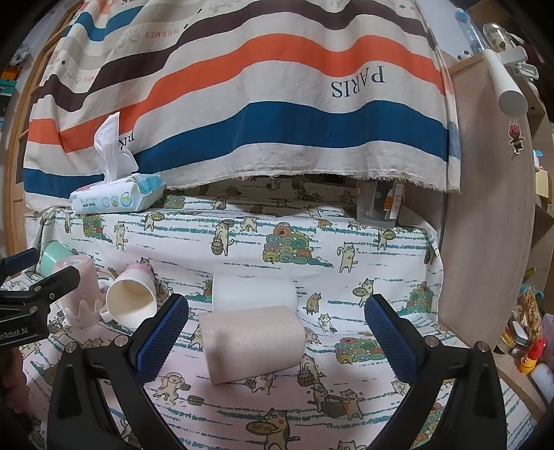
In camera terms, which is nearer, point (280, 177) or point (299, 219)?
point (299, 219)

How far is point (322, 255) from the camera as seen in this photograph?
12.76 inches

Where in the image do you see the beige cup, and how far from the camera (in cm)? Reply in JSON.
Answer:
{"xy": [252, 342], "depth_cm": 17.7}

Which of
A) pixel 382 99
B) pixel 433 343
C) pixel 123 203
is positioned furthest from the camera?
pixel 123 203

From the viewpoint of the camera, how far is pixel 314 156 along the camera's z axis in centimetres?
32.1

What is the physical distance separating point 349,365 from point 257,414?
0.130 metres

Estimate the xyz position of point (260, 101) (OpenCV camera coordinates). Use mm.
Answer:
(-24, -189, 262)

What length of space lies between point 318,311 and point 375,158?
0.865 ft

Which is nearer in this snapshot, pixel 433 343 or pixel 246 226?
pixel 433 343

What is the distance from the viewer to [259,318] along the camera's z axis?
8.11 inches

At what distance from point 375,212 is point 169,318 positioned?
324 mm

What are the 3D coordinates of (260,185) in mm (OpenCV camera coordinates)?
(-37, -107, 465)

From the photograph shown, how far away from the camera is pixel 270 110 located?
264mm

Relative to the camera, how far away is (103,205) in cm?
29.6

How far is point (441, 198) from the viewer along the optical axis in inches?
12.84

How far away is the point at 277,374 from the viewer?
0.200m

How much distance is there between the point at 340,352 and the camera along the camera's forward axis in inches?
9.54

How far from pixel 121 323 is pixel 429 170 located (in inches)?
20.19
